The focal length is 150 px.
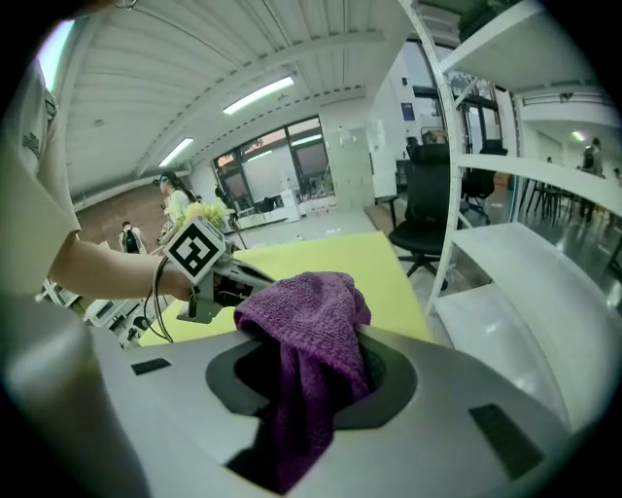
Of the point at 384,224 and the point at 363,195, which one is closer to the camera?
the point at 384,224

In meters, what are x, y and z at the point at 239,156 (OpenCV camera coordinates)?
(-2.152, -2.755, 3.700)

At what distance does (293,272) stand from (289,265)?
2.11 inches

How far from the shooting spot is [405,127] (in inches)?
98.09

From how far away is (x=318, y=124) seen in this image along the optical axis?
302.3cm

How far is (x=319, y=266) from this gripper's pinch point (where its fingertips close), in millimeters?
351

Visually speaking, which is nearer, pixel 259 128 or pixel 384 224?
pixel 384 224

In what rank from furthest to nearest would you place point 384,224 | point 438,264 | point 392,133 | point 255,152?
point 255,152, point 392,133, point 384,224, point 438,264

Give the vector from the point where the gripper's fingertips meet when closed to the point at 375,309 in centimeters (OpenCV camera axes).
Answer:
(13.6, 7.1, 16.6)

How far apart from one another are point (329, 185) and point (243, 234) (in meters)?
2.950

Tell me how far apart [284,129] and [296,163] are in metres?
0.988

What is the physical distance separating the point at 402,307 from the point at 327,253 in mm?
304

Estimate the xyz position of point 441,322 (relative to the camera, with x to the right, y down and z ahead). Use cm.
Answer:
(90.0, 51.2, 75.7)

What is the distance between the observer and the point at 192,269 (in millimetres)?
152

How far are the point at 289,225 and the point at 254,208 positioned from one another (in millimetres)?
1461

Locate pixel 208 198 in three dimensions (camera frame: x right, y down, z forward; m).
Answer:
(-3.402, -1.637, 4.126)

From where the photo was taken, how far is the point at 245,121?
279.8 cm

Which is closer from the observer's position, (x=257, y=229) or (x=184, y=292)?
(x=184, y=292)

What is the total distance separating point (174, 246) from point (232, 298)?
0.117 m

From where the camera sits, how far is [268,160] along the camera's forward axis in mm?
3688

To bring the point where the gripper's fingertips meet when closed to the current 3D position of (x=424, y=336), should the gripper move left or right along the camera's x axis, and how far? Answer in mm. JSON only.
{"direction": "right", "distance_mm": 198}

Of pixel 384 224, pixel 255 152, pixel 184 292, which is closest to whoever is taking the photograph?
pixel 184 292

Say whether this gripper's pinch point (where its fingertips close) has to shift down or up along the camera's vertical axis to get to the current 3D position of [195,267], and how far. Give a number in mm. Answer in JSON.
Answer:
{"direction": "up", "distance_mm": 29}

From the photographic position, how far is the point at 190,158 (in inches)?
136.21

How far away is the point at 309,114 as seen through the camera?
2824 millimetres

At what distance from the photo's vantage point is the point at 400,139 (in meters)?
2.632

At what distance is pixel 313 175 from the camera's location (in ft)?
12.134
